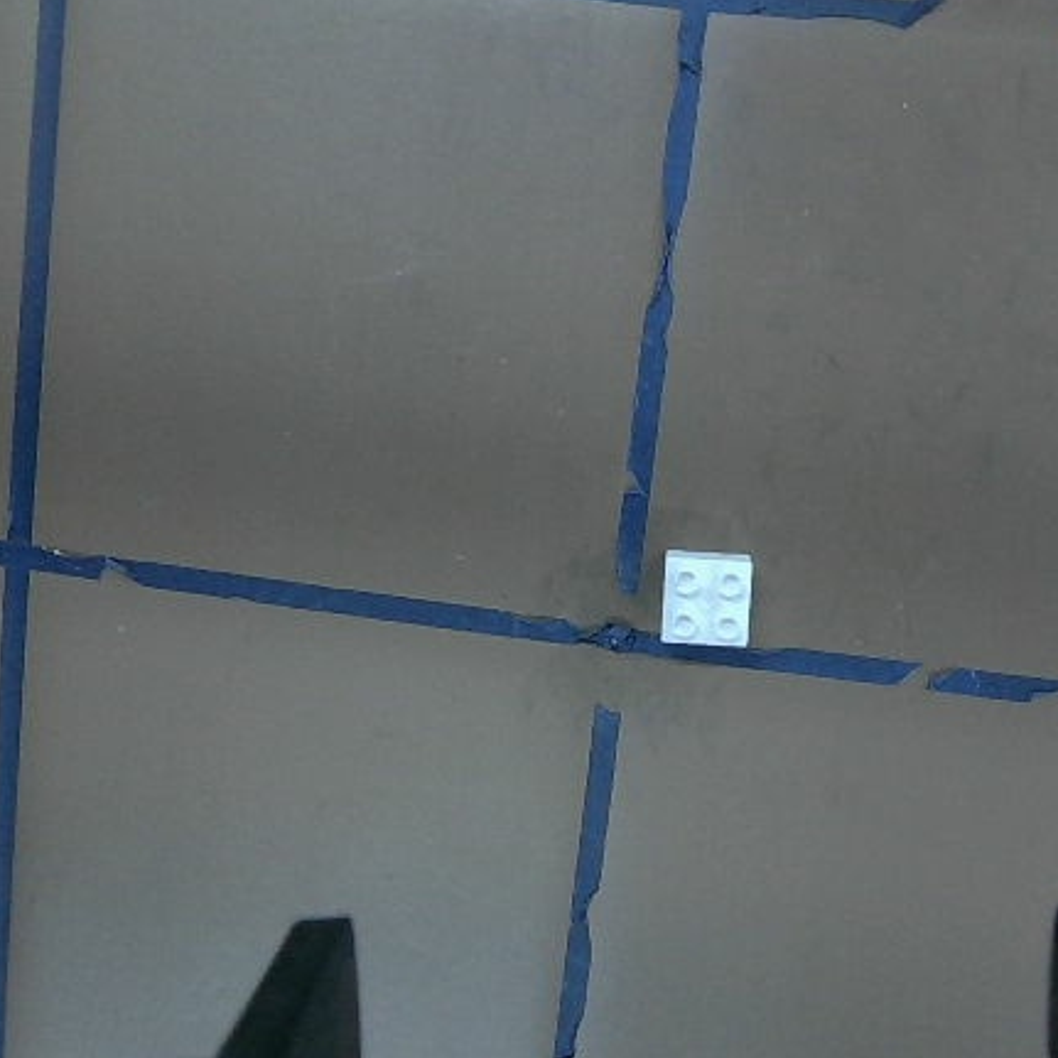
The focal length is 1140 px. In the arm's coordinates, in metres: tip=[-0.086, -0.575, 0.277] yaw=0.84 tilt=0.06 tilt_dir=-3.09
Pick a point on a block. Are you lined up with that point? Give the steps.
Block: pixel (703, 585)
Going straight down, the gripper lands at: (680, 642)
Offset right in the image ≈ 0.008 m
Offset up in the image ≈ 0.021 m
Image right, in the arm's axes = (cos(yaw), sin(yaw)) = (cos(0.84), sin(0.84)) = (0.667, 0.745)
Image up, in the arm's axes = (-sin(yaw), cos(yaw)) = (-0.745, 0.667)
Move = offset right × image right + offset up × image up = 0.008 × (0.667, 0.745) + 0.021 × (-0.745, 0.667) = (-0.010, 0.020) m
Target = tip + move = (-0.086, -0.575) + (-0.010, 0.020) = (-0.096, -0.555) m
Distance to move = √((-0.010)² + 0.020²) = 0.022 m
Lined up (within 0.02 m)? 0.022 ≥ 0.02, so no
